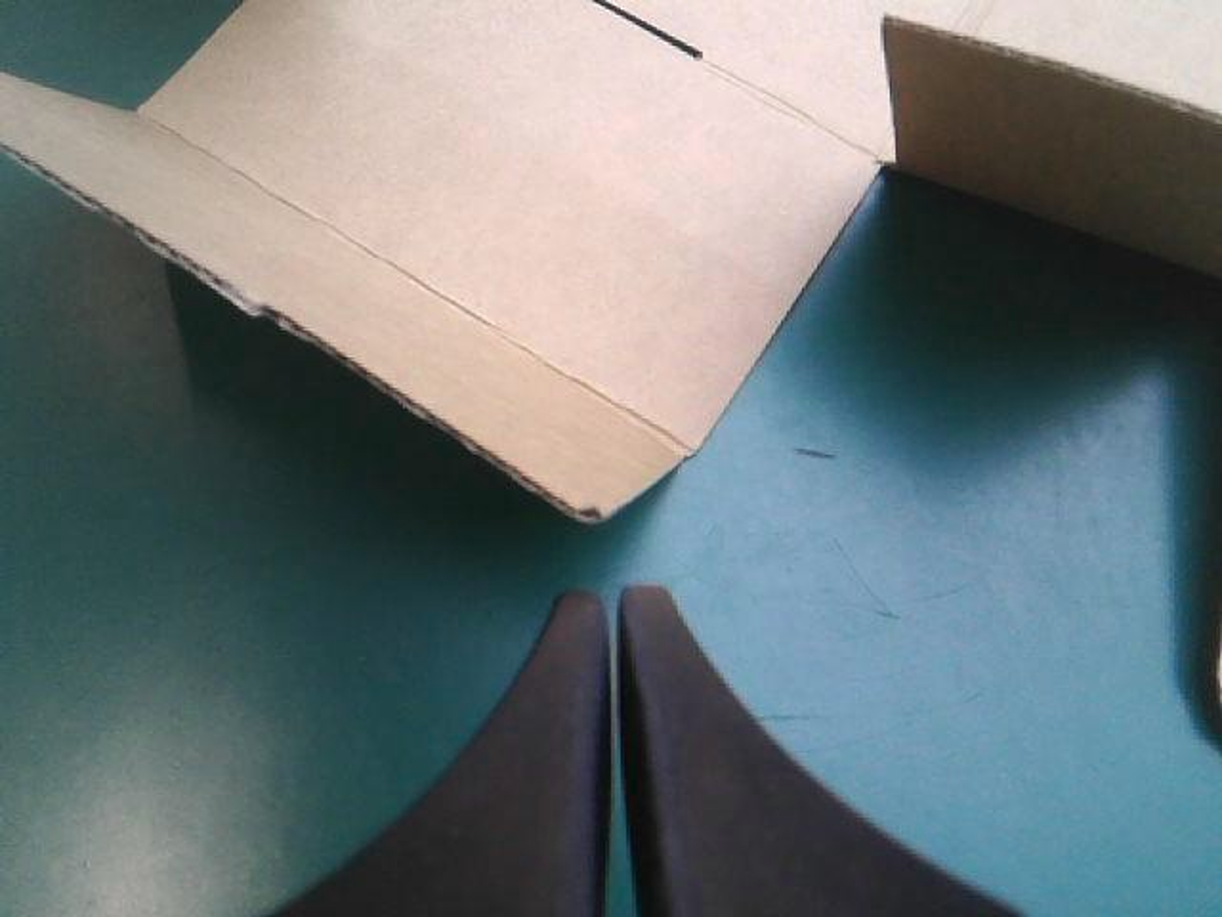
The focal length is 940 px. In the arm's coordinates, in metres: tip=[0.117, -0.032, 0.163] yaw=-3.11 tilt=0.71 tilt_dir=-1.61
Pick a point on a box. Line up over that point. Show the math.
Box: pixel (497, 230)
Where the gripper would land: (587, 700)
Error right in the image ≈ -0.022 m
Error up in the image ≈ 0.124 m
Image right, in the arm's axes = (cos(yaw), sin(yaw)) = (cos(-3.11), sin(-3.11)) = (-1.000, -0.032)
Image up, in the arm's axes = (-sin(yaw), cos(yaw)) = (0.032, -1.000)
Move = error right × image right + error up × image up = -0.022 × (-1.000, -0.032) + 0.124 × (0.032, -1.000) = (0.026, -0.123) m
Target = tip + move = (0.117, -0.032) + (0.026, -0.123) = (0.143, -0.155) m
Distance to move = √(0.026² + (-0.123)²) = 0.126 m
Lined up to begin with (within 0.02 m)? 0.126 ≥ 0.02, so no
